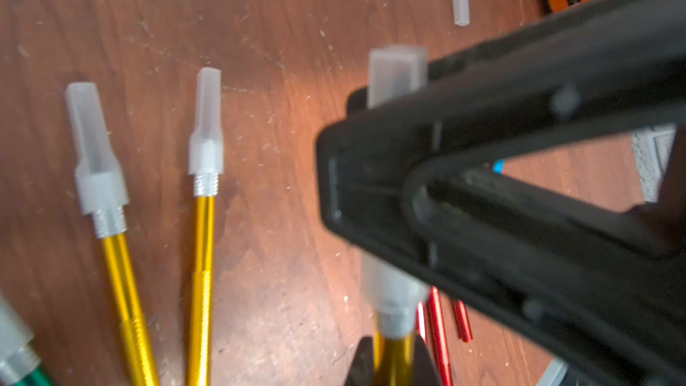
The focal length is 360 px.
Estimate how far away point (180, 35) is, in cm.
14.8
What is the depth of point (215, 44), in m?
0.157
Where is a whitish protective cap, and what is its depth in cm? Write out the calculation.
Pixel: (100, 172)
Opposite edges: (78, 83), (106, 209)
Apparent size = √((106 − 78)² + (209 − 83)²) = 129 px
True size ≈ 4.0 cm
Depth = focal length × true size ÷ apparent size = 360 × 4.0 ÷ 129 = 11.2 cm
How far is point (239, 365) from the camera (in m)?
0.146
